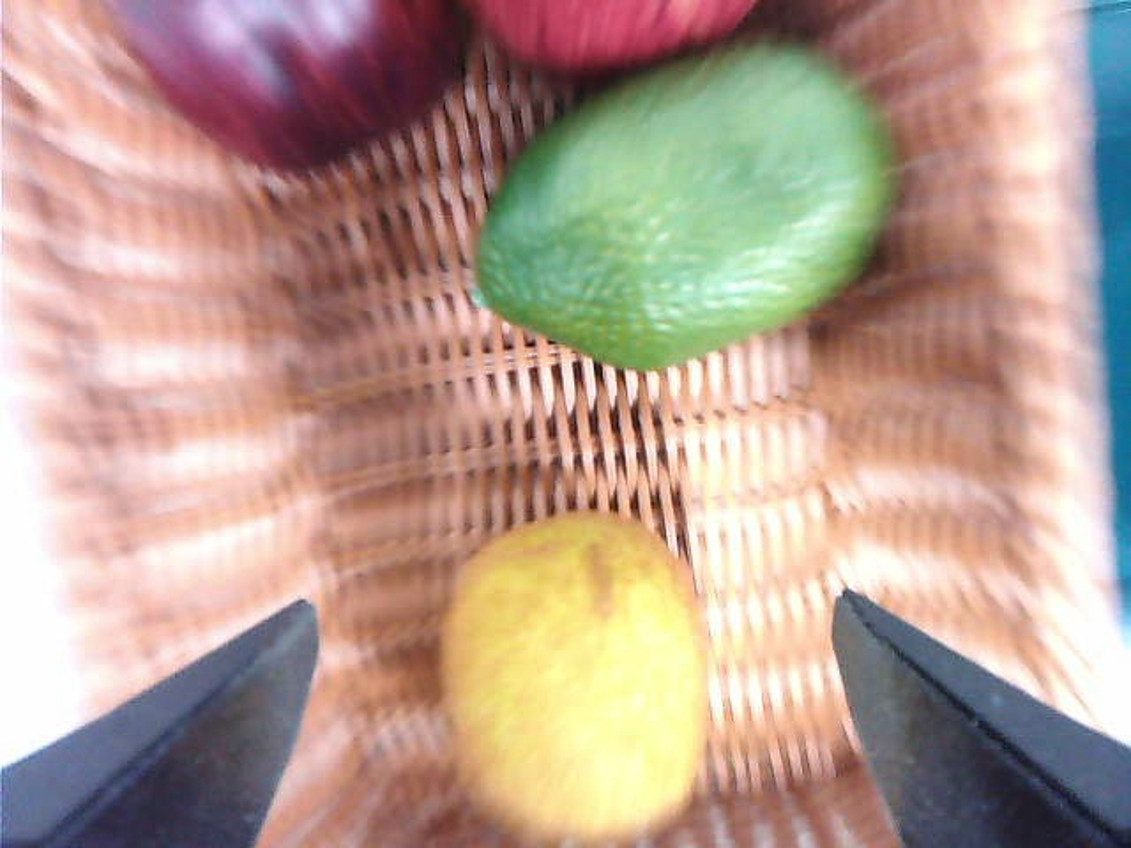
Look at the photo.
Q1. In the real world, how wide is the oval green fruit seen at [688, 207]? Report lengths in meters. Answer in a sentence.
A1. Side to side, the width of the oval green fruit seen at [688, 207] is about 0.053 m.

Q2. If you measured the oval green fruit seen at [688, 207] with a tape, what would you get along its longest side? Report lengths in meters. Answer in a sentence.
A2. The longest visible dimension of the oval green fruit seen at [688, 207] is 0.084 m.

